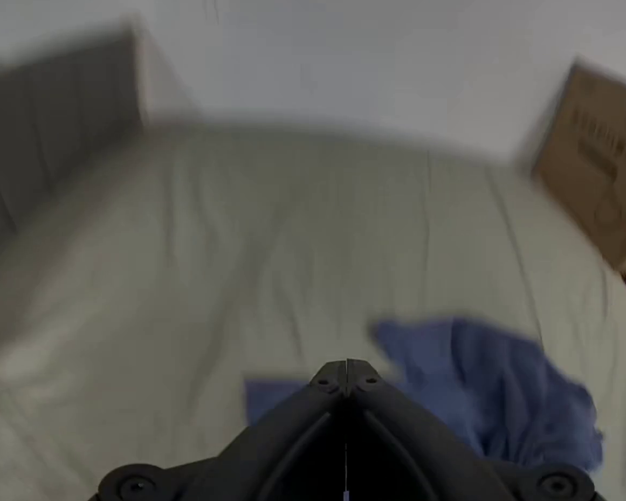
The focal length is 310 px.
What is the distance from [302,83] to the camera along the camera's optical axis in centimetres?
89.1

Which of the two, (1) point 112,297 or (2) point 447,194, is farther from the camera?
(2) point 447,194

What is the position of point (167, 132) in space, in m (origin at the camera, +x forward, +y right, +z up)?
(1.018, -0.552, 0.430)

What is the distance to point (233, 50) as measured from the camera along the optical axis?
2.733 feet

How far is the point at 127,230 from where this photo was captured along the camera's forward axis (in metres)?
0.582

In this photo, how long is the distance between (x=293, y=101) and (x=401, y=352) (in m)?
0.850

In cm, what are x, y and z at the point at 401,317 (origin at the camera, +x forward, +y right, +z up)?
(44.8, 13.3, -10.4)

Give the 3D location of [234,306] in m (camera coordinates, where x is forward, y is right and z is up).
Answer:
(0.448, -0.119, -0.084)

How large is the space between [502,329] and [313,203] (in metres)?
0.480

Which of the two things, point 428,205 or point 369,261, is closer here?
point 369,261

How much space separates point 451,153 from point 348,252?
0.705 m

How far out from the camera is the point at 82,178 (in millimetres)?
672

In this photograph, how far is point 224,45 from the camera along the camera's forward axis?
822 millimetres

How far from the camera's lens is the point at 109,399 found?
12.18 inches

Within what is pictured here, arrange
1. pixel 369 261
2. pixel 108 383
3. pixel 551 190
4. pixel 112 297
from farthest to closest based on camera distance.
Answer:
pixel 551 190, pixel 369 261, pixel 112 297, pixel 108 383

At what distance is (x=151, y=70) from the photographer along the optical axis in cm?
87.2

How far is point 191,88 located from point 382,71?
25.39 inches

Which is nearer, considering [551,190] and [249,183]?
[249,183]

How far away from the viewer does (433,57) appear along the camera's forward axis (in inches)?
31.24

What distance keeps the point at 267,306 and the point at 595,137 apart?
107.2cm

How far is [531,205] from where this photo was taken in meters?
0.817

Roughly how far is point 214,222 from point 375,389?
0.586m

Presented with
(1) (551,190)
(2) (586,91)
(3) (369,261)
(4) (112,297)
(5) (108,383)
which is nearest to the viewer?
(5) (108,383)
